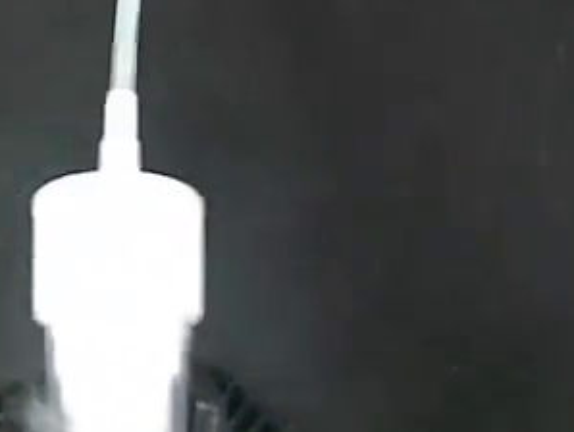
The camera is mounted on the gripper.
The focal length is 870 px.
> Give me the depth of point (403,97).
0.174 m.
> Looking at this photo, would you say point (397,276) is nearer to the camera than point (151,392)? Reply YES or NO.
NO.
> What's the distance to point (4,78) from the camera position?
0.164 m.
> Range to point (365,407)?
0.178 m.
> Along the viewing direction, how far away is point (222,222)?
0.171 m.
